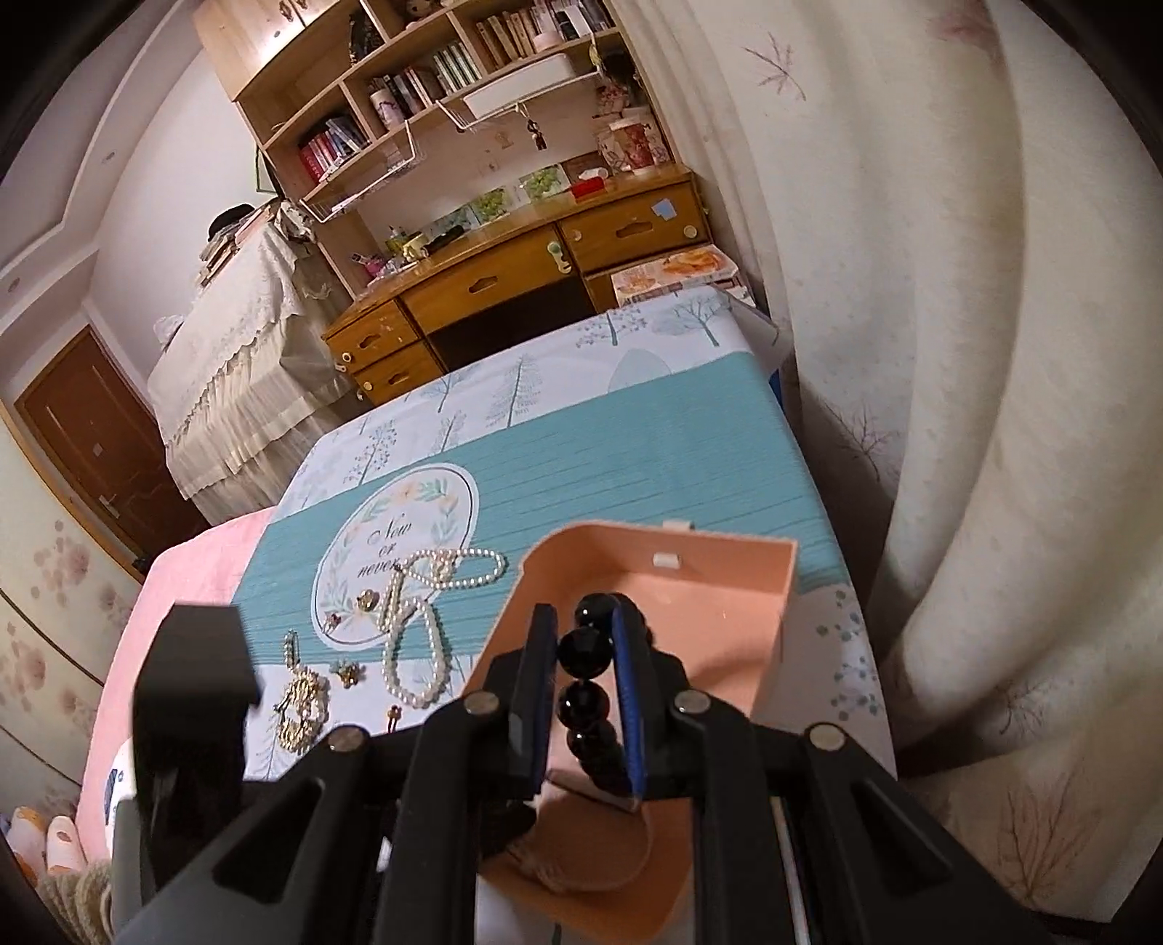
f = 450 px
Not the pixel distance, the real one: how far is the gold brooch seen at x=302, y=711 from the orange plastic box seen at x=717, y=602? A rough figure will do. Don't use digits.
thirteen inches

